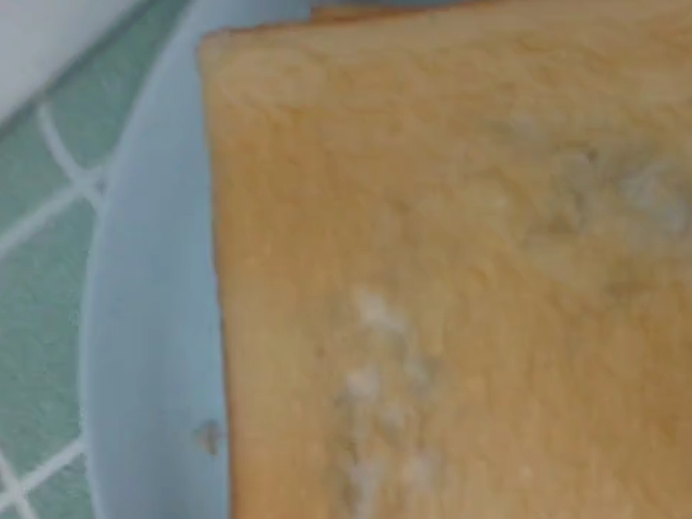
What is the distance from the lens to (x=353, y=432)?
0.488ft

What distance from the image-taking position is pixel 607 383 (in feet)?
0.45

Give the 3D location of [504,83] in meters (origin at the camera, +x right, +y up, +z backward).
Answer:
(0.017, 0.019, -0.142)

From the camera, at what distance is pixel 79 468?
26.9cm

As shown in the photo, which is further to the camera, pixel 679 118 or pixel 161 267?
pixel 161 267

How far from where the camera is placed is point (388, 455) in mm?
147

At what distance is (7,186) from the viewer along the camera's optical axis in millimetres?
282

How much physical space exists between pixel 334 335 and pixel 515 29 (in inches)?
1.57

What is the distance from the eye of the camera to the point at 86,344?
9.44 inches

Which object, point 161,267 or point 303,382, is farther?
point 161,267

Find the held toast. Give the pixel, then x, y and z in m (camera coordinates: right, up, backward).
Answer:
(649,338), at (0.032, -0.008, -0.135)

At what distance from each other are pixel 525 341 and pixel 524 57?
0.102 feet

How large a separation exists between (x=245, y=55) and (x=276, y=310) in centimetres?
3.0

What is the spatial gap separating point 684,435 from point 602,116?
3.5 centimetres

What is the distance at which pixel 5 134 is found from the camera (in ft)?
0.93

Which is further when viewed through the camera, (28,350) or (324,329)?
(28,350)

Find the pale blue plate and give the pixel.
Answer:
[169,266]

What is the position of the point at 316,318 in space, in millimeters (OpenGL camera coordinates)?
(-3, -7, -151)

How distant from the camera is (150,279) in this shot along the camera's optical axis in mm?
244
